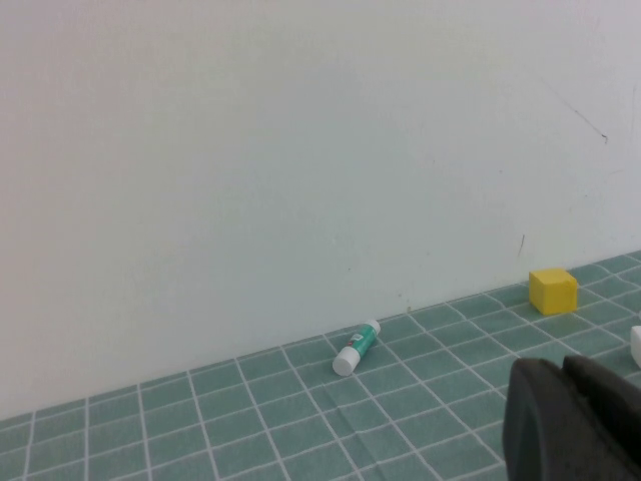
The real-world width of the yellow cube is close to 49 millimetres.
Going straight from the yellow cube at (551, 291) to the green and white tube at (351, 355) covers 227 millimetres.
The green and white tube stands 19 millimetres high.
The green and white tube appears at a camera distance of 583 millimetres.
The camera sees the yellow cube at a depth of 641 millimetres.
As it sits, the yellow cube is 34 millimetres tall.
